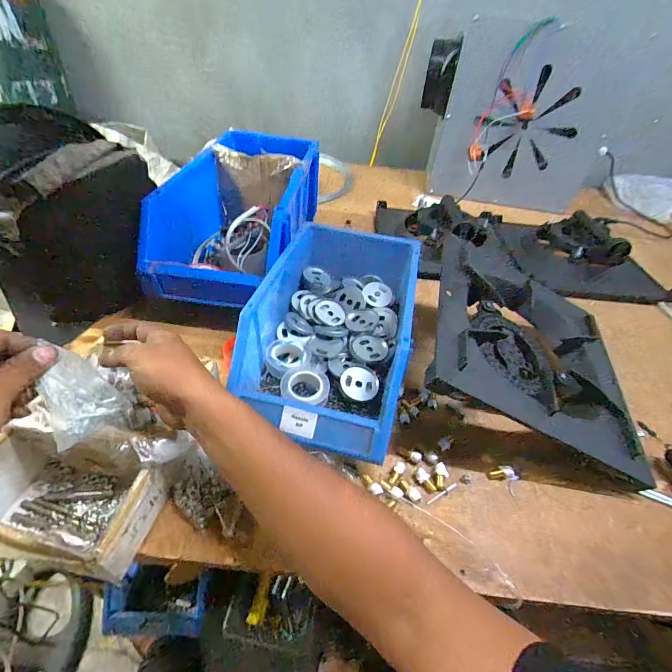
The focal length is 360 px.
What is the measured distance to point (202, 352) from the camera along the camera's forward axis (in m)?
0.53

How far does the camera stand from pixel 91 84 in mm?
1252

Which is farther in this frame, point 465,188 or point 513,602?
point 465,188

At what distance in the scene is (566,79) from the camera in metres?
0.83

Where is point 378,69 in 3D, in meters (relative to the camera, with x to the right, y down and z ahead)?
(0.130, -0.814, 1.101)

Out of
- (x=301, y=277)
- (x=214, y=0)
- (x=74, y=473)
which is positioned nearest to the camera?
(x=74, y=473)

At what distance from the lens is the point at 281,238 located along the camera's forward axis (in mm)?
523

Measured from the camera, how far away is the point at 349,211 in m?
0.94

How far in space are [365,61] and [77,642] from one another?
1.76 meters

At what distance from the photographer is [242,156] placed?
662 mm

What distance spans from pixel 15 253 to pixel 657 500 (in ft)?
2.74

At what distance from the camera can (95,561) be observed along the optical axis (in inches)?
10.92

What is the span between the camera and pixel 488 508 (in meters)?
0.40

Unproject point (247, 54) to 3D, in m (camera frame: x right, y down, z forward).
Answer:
(-0.286, -0.915, 1.169)

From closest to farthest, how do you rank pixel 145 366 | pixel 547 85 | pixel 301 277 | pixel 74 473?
pixel 145 366, pixel 74 473, pixel 301 277, pixel 547 85

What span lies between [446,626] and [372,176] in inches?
45.66

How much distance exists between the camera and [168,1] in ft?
3.59

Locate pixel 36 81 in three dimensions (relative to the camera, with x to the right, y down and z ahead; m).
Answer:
(-0.931, -0.792, 1.120)

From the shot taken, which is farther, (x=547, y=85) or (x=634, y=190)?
(x=634, y=190)

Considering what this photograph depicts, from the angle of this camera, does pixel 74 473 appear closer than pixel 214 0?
Yes

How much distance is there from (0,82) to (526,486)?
1699 mm

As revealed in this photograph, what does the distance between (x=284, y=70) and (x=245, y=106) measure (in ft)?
0.60

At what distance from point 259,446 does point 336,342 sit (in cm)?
24.4
